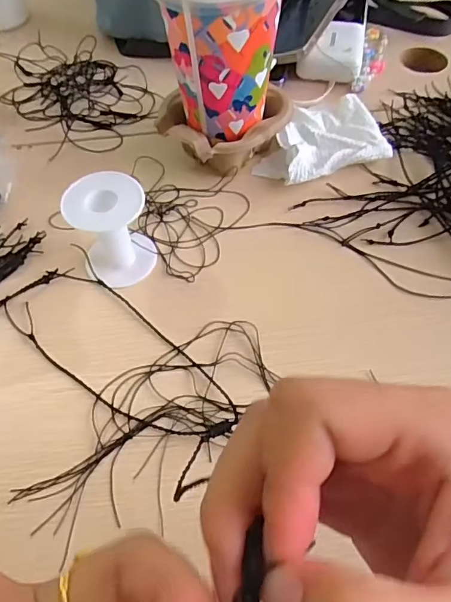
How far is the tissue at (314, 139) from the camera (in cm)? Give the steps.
Endpoints: (252, 174), (383, 136)
Real span ≈ 12.9 cm
Apparent span = √((383 - 252)² + (174 - 136)²) = 136 px
Focal length ≈ 470 px
Depth = focal length × real span / apparent span = 470 × 12.9 / 136 = 44.6 cm
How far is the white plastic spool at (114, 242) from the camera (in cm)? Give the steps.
Endpoints: (88, 174), (137, 283)
Real span ≈ 9.0 cm
Apparent span = √((137 - 88)² + (283 - 174)²) = 120 px
Depth = focal length × real span / apparent span = 470 × 9.0 / 120 = 35.2 cm
